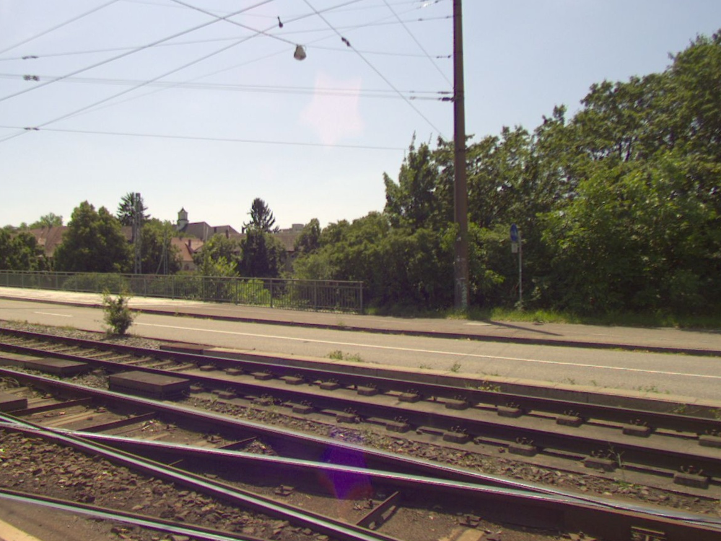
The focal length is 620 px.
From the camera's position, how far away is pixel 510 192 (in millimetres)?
26207

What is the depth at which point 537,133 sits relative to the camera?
28.8 m

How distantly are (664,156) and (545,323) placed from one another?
6.71m

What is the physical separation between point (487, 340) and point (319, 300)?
1140cm

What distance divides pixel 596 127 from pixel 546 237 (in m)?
7.39

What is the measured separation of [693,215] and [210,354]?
18.1 meters

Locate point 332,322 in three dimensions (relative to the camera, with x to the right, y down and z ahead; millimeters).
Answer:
(-896, 1562, 19159)

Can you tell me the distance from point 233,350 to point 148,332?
576 cm

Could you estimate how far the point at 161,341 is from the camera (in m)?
13.6

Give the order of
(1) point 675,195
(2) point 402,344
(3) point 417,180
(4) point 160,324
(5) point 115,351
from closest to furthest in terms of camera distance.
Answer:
(5) point 115,351
(2) point 402,344
(4) point 160,324
(1) point 675,195
(3) point 417,180

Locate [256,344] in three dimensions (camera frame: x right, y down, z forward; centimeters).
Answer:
(-237, 164, 1381)

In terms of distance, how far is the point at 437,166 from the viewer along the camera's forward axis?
85.2 ft

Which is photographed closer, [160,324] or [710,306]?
[160,324]

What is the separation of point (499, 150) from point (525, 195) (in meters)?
3.87

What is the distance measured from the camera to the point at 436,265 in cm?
2328

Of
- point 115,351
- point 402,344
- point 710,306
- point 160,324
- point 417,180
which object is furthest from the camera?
point 417,180

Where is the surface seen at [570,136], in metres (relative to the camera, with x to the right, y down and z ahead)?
(8.44, -5.33, 26.76)

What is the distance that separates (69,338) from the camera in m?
13.4

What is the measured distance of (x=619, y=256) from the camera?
2167cm

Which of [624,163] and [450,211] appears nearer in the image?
[624,163]

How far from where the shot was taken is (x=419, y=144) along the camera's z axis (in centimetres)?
2676

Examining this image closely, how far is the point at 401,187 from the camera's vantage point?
85.6ft

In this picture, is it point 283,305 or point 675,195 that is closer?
point 675,195
